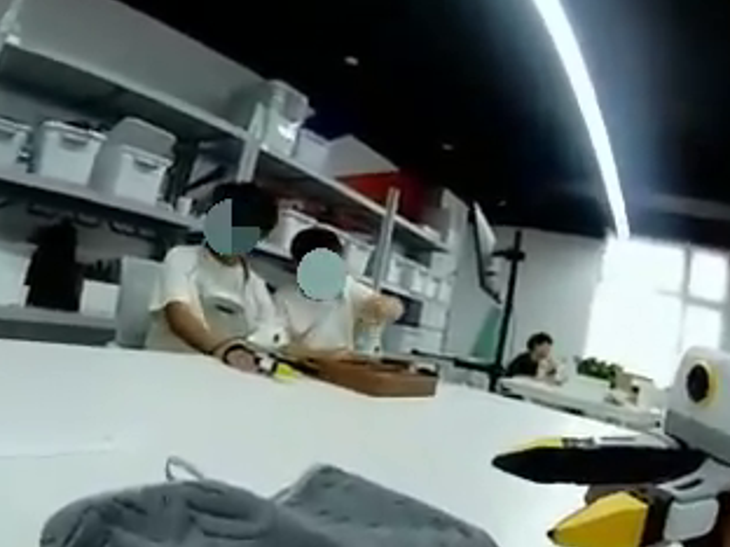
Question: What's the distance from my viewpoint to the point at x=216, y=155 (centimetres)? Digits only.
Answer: 308.9

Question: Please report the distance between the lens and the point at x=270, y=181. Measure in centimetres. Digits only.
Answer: 340.4

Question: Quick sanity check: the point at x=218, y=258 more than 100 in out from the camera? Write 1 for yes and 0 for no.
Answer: 0

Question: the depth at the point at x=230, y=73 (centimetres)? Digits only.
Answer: 325.9

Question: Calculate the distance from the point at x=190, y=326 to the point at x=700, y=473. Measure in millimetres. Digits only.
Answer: 1380

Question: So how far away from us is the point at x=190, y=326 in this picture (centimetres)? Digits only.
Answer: 140.2

